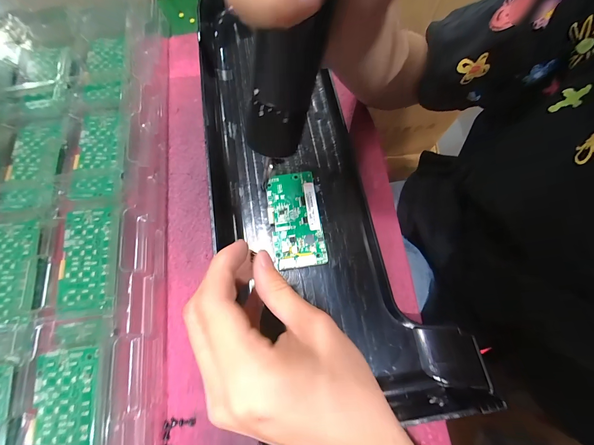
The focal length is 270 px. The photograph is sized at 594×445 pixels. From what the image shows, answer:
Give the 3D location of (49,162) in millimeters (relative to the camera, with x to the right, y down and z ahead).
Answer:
(-254, -61, 273)

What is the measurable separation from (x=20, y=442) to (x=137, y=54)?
0.356 m

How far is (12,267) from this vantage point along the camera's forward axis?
0.237m

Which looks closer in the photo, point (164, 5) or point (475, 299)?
point (475, 299)

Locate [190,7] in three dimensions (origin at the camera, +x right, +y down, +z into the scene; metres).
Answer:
(-0.153, -0.308, 0.383)

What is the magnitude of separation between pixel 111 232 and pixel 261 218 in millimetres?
136

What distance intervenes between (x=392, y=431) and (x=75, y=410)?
225mm

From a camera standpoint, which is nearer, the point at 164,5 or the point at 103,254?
the point at 103,254

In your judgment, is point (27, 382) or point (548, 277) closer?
point (27, 382)

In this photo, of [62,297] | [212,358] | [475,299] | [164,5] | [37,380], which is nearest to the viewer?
[212,358]

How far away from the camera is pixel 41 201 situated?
258 millimetres

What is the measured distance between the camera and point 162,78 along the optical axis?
12.78 inches

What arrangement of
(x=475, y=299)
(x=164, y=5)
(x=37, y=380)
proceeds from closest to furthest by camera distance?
1. (x=37, y=380)
2. (x=475, y=299)
3. (x=164, y=5)

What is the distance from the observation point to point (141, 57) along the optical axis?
11.65 inches

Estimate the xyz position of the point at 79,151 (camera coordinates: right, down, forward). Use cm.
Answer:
(-22.3, -7.3, 27.3)

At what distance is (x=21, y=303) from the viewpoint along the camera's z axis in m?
0.228

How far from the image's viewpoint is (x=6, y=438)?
0.192 meters

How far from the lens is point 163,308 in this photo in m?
0.240

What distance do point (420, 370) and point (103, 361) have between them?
0.822 ft

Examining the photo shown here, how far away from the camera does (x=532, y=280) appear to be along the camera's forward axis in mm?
270

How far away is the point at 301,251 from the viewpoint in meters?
0.248

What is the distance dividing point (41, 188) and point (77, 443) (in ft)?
0.742

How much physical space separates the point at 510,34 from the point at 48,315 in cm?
44.8
